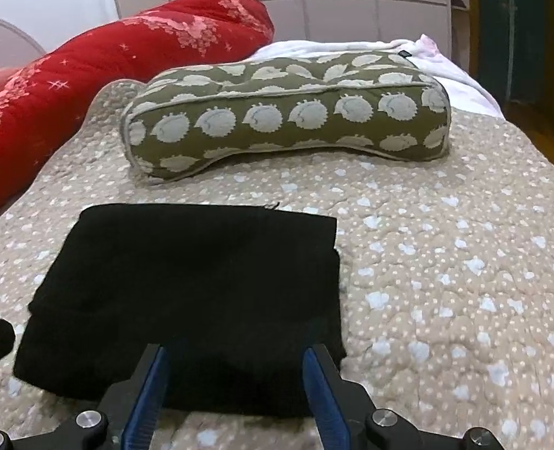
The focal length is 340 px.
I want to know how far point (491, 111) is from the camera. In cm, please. The distance between the lens and point (491, 111) is 59.2 centimetres.
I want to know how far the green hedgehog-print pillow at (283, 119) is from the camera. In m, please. Seen from the camera, the green hedgehog-print pillow at (283, 119) lies at a depth of 0.362 metres.
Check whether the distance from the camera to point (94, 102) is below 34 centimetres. no
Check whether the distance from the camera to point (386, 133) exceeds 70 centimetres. no
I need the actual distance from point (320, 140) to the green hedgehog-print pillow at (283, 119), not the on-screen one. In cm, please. The direct distance between point (320, 140) and the green hedgehog-print pillow at (283, 119) works out to 5.2 centimetres.
